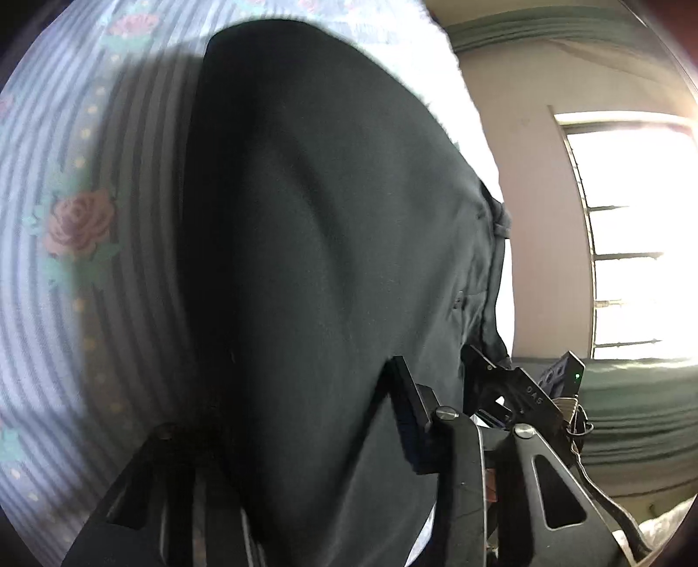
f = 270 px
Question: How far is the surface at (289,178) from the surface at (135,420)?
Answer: 0.104 meters

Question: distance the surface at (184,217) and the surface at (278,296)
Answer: 0.044 meters

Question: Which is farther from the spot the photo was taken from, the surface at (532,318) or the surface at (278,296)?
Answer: The surface at (532,318)

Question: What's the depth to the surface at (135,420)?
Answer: 0.063 meters

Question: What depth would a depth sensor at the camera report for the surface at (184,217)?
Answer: 0.077 meters

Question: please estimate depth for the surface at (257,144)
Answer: 0.080 meters

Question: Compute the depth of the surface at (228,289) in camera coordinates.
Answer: 0.081 meters

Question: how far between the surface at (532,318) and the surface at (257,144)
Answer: 1.586 meters

